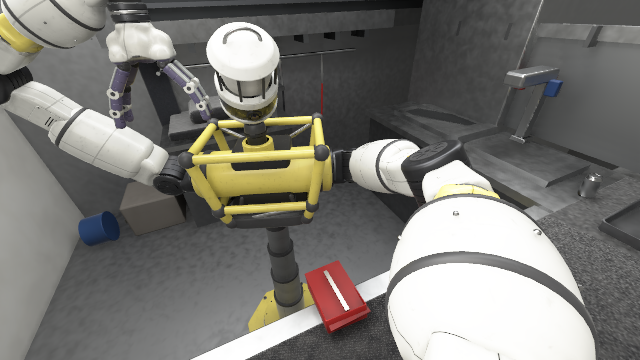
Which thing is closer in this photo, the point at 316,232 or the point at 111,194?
the point at 316,232

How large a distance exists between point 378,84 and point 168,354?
3302 millimetres

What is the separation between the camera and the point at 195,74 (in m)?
2.381

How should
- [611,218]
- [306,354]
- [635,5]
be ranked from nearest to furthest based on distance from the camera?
[306,354]
[611,218]
[635,5]

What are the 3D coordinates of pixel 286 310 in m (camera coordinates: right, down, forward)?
(-0.190, 0.742, 1.452)

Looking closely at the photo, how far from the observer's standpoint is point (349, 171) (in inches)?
37.64

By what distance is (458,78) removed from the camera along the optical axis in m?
2.120

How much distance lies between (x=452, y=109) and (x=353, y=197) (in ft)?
4.168

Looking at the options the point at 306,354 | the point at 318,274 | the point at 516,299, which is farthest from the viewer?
the point at 318,274

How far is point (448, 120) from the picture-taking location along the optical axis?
2103 millimetres

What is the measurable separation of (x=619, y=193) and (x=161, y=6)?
3.032m

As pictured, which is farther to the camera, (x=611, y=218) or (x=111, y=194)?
(x=111, y=194)

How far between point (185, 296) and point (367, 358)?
5.455 feet

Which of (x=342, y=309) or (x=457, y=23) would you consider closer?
(x=342, y=309)

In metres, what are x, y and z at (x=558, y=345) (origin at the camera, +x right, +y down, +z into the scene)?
(0.140, 0.097, 0.150)

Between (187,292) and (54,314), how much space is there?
2.974ft

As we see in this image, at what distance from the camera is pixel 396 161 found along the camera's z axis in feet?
1.950

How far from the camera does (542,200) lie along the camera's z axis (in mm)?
1301

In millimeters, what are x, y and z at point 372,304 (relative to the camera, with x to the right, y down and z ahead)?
(181, 429, 880)

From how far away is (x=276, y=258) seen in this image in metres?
1.231

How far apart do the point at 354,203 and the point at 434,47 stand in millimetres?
1628

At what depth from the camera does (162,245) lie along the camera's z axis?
7.635 ft

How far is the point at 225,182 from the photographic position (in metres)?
0.907
